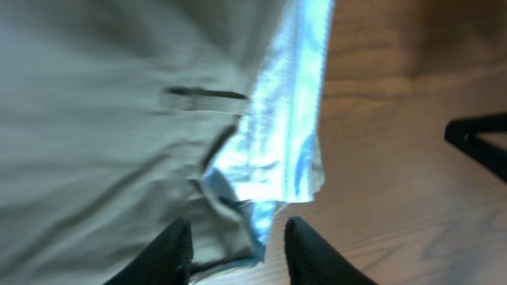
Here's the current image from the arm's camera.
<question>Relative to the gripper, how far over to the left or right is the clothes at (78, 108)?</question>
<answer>0.105 meters left</answer>
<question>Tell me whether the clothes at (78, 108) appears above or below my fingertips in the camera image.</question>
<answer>Above</answer>
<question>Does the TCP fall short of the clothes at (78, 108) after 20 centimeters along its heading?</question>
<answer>No</answer>
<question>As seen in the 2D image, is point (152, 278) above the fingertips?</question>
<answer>No</answer>
